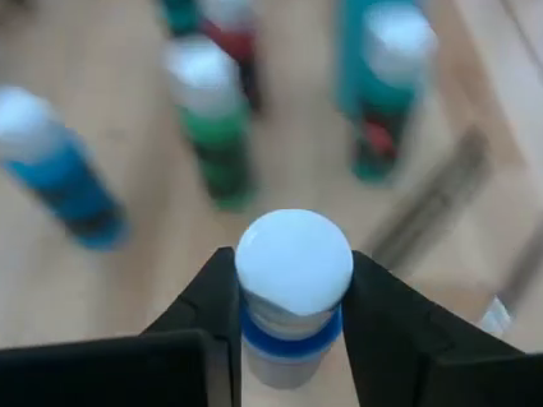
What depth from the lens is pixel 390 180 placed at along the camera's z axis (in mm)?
261

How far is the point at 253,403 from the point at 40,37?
1.251ft

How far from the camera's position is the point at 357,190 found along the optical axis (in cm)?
26.0

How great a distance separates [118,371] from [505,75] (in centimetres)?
35.2

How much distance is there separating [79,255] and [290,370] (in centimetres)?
18.2

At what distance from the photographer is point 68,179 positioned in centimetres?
20.2

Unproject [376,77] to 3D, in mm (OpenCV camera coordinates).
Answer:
(51, -62, 202)

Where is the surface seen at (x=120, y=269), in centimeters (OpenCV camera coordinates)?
(-8.8, 3.9, 24.2)

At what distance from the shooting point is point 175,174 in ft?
0.919

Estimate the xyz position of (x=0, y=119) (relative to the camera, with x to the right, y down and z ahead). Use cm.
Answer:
(-11.7, -3.6, 17.7)

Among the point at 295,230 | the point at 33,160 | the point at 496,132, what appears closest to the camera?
the point at 295,230

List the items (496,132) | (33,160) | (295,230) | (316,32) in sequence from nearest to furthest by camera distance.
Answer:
1. (295,230)
2. (33,160)
3. (496,132)
4. (316,32)

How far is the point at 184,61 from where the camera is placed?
18.9cm

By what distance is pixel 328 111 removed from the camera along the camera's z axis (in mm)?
302

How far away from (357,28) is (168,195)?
155 millimetres

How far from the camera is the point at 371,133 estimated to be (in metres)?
0.227

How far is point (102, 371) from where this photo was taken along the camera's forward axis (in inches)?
1.34

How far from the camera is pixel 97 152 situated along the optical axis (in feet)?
0.974

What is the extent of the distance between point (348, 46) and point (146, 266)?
18.0cm

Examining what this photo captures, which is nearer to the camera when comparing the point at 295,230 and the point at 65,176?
the point at 295,230

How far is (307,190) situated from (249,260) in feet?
0.559

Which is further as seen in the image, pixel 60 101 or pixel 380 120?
pixel 60 101

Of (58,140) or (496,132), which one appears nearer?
(58,140)
